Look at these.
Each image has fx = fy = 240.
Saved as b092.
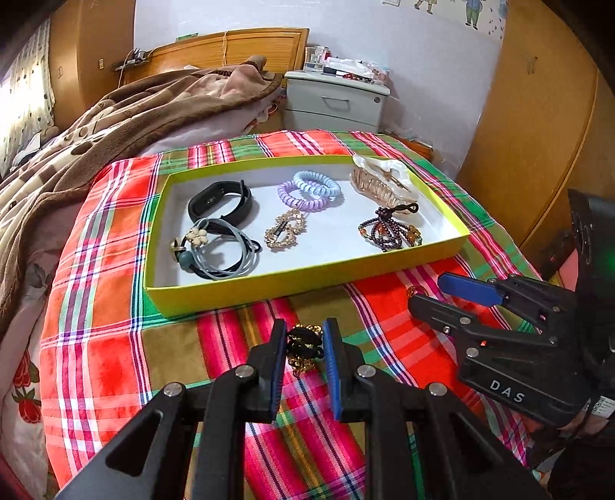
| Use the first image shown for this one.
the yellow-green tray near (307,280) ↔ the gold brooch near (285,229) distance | 6.6 centimetres. |
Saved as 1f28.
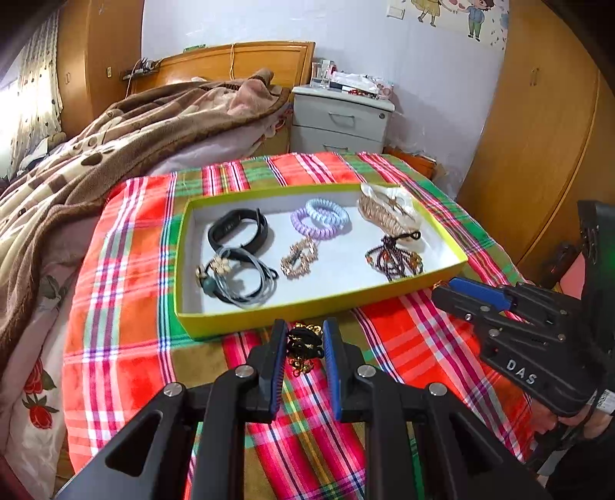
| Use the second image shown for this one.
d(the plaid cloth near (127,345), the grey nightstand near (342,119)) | 94.2 centimetres. |
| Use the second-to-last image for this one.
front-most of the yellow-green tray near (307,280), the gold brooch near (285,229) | The yellow-green tray. |
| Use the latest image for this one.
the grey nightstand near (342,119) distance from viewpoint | 78.4 centimetres. |
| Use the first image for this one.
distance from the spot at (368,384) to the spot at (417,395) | 1.9 centimetres. |
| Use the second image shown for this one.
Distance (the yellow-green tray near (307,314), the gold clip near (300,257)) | 6.5 centimetres. |
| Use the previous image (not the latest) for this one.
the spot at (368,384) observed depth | 7.1 centimetres. |
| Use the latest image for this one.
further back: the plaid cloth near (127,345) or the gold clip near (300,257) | The gold clip. |
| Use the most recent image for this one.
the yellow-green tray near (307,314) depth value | 17.5 centimetres. |
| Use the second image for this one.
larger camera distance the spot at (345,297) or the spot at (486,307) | The spot at (345,297). |
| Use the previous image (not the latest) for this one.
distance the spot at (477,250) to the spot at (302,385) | 24.7 centimetres. |
